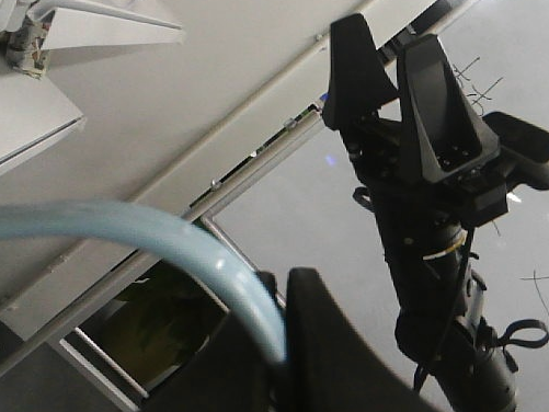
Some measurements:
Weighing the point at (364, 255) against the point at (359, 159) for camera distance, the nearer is the point at (359, 159).
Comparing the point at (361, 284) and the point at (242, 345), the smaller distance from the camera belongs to the point at (242, 345).
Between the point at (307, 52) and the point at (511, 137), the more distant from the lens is the point at (307, 52).
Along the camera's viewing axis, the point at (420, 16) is 1245 mm out.
